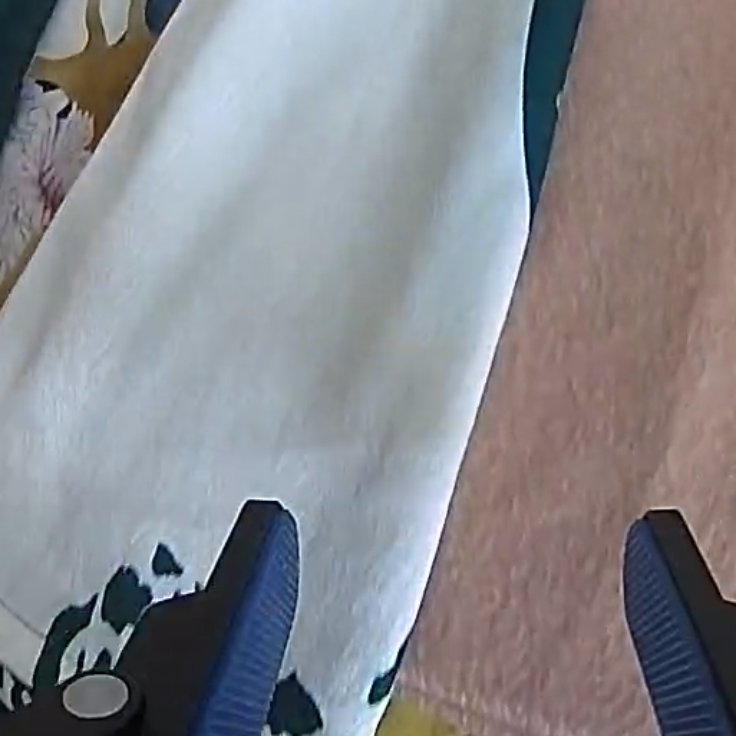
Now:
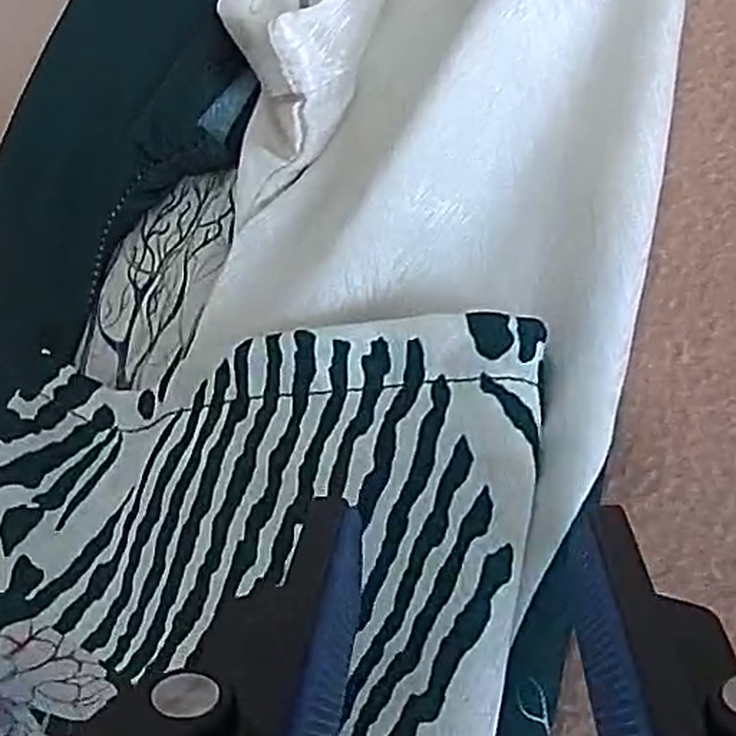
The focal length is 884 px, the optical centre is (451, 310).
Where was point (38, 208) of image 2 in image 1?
out of view
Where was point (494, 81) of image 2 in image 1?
out of view
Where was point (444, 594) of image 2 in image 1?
moved
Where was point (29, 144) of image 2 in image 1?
out of view
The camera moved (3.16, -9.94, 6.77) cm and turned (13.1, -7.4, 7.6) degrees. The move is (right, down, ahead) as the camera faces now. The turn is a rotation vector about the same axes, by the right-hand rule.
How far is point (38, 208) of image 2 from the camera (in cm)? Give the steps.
In image 1: out of view, so can't triangulate
Depth by eye ≈ 27.6 cm
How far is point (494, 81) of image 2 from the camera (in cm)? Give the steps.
In image 1: out of view, so can't triangulate
Depth by eye ≈ 18.3 cm
